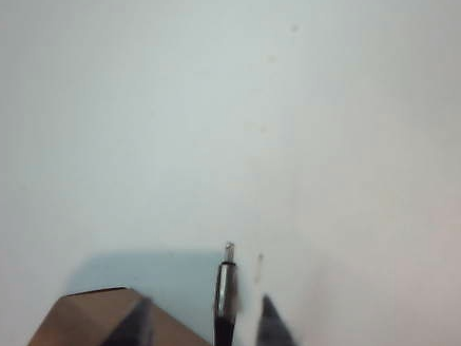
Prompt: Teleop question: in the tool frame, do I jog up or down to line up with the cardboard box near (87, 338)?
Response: down

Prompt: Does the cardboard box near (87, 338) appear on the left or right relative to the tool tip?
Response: left

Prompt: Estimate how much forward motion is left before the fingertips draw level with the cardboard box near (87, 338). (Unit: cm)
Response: approximately 4.8 centimetres

